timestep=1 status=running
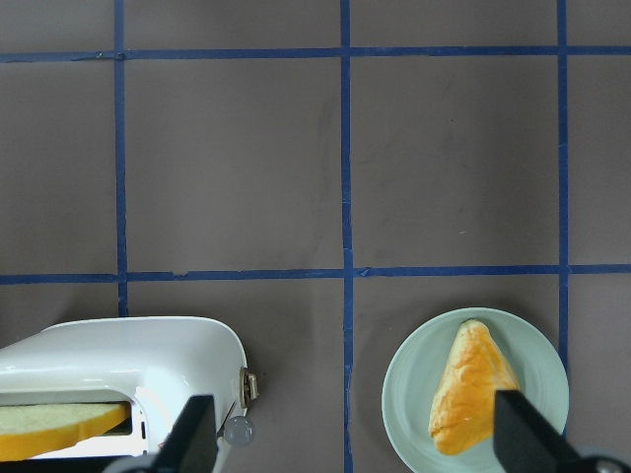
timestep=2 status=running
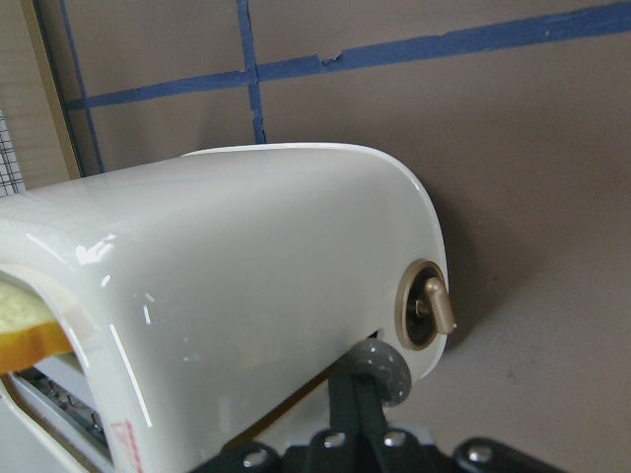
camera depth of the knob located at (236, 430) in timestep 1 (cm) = 36
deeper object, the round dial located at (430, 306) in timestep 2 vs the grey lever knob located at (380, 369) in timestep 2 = round dial
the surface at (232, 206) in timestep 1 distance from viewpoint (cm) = 49
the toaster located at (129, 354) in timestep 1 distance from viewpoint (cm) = 36
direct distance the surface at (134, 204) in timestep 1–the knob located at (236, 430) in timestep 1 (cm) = 27
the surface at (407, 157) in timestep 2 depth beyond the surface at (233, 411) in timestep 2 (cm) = 10
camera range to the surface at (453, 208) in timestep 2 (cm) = 22
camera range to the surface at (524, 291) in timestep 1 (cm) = 50
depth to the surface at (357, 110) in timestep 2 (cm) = 24
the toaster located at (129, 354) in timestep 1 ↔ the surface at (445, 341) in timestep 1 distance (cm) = 32
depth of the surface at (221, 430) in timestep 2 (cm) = 13
